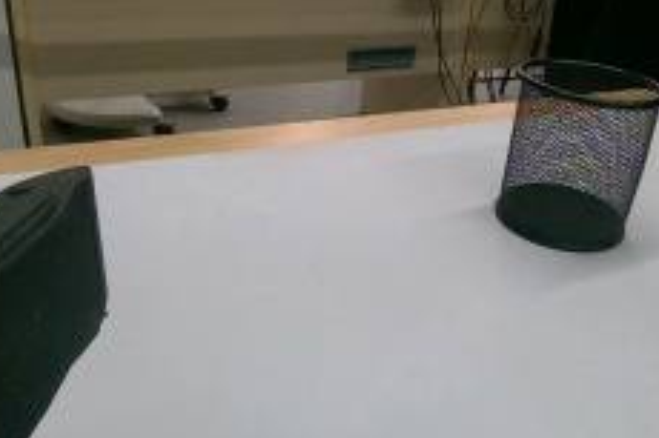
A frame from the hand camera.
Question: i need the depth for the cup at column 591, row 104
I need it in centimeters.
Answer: The depth is 33.9 centimeters.

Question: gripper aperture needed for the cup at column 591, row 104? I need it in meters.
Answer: 0.077 meters

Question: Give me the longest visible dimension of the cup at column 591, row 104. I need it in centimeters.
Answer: 12.6 centimeters, roughly.

